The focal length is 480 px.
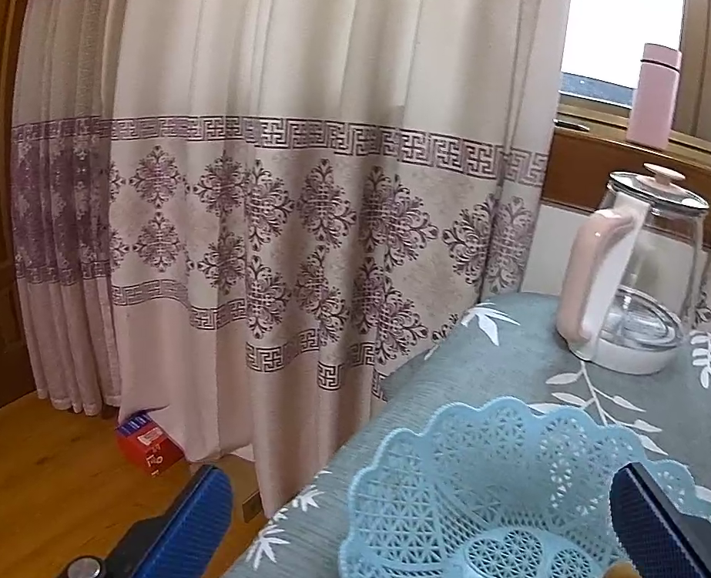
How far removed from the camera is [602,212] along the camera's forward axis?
0.370 meters

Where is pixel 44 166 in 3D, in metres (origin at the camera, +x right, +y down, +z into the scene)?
(-0.852, -0.350, 1.057)

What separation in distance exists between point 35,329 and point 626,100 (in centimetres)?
159.2

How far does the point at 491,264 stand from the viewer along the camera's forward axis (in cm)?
69.0

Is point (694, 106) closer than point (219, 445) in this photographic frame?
Yes

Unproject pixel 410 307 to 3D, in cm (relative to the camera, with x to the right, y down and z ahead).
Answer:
(8.4, 2.9, 73.0)

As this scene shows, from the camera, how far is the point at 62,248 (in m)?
1.128

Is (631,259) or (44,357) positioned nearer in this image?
(631,259)

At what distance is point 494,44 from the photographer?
1.843 feet

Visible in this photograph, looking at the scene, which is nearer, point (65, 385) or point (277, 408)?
point (277, 408)

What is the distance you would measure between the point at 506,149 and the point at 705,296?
0.343m

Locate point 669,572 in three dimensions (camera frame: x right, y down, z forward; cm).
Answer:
(5.9, 5.4, 6.4)

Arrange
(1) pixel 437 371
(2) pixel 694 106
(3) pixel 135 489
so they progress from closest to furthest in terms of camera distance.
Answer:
1. (1) pixel 437 371
2. (2) pixel 694 106
3. (3) pixel 135 489

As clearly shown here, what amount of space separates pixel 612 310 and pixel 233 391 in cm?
86.1

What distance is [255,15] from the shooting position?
776 millimetres

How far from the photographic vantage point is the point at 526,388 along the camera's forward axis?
1.224 feet

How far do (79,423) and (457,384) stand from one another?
4.534 ft

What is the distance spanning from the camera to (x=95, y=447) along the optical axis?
120.8 cm

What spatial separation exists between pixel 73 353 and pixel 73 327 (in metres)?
0.083

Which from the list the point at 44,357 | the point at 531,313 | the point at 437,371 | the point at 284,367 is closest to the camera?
the point at 437,371

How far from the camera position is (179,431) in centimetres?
118.4

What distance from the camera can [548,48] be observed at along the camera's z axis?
0.561 m

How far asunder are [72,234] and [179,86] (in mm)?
533
